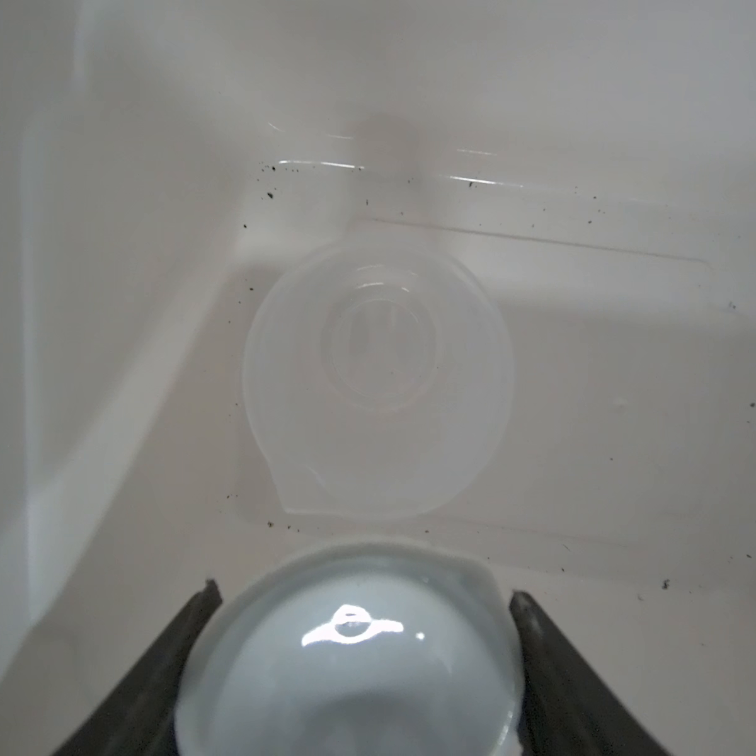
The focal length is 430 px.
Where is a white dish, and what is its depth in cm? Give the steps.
Position in the image: (363, 654)
Edge pixels: (193, 648), (519, 648)
Size in pixels = 519 − 193 = 326 px
True size ≈ 5.8 cm
Distance = focal length × true size / size in pixels = 430 × 5.8 / 326 = 7.7 cm
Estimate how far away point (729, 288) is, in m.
0.196
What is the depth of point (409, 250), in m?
0.204
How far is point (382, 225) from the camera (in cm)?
20.3
